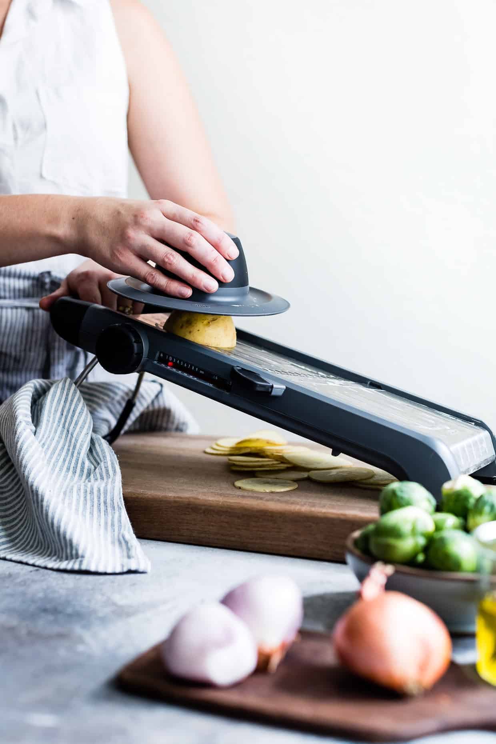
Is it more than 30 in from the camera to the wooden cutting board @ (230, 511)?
Yes.
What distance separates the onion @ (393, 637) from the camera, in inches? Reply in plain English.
The onion @ (393, 637) sits 29.7 in from the camera.
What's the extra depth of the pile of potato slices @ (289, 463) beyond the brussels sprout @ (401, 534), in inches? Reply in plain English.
Relative to the brussels sprout @ (401, 534), the pile of potato slices @ (289, 463) is further back by 13.2 in.
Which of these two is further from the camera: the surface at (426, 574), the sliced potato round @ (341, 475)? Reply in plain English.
In this photo, of the surface at (426, 574) and the sliced potato round @ (341, 475), the more distant one is the sliced potato round @ (341, 475).
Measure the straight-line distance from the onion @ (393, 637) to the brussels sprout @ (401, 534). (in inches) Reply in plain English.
The estimated distance from the brussels sprout @ (401, 534) to the onion @ (393, 637) is 3.6 in.
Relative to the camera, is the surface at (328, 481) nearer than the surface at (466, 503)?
No.
